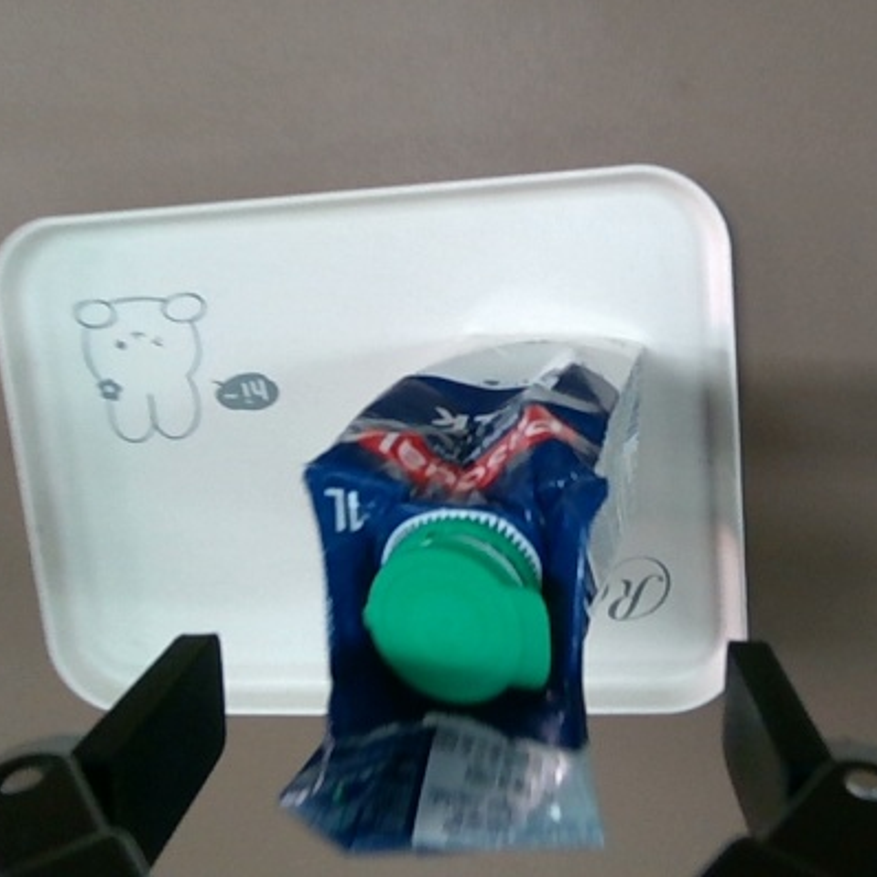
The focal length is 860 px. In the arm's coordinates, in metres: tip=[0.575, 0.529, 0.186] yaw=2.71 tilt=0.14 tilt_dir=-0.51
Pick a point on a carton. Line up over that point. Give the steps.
Carton: at (468, 481)
Going straight down, the gripper lands at: (482, 661)
Gap right in the image ≈ -0.002 m
Gap up in the image ≈ 0.035 m
Image right, in the arm's axes = (cos(yaw), sin(yaw)) = (cos(2.71), sin(2.71)) = (-0.908, 0.418)
Image up, in the arm's axes = (-sin(yaw), cos(yaw)) = (-0.418, -0.908)
Move = gap right × image right + gap up × image up = -0.002 × (-0.908, 0.418) + 0.035 × (-0.418, -0.908) = (-0.013, -0.033) m
New position = tip + move = (0.575, 0.529) + (-0.013, -0.033) = (0.562, 0.496) m
Distance to move = √((-0.013)² + (-0.033)²) = 0.035 m
Lined up before the move (within 0.02 m)? 0.035 ≥ 0.02, so no
